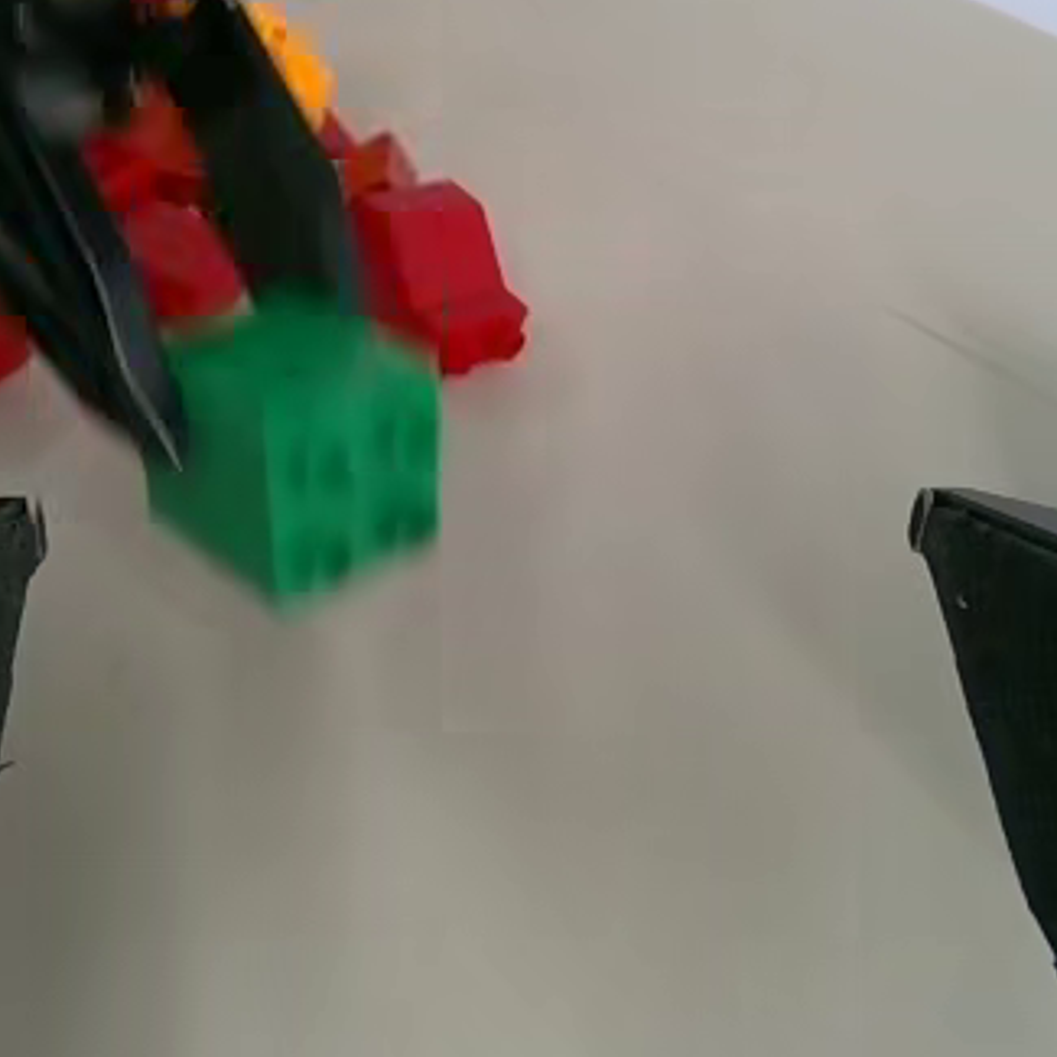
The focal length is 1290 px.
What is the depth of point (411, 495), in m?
0.208
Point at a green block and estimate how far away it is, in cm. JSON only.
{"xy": [307, 447], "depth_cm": 18.8}
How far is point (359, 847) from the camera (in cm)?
20.1
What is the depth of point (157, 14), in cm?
21.7
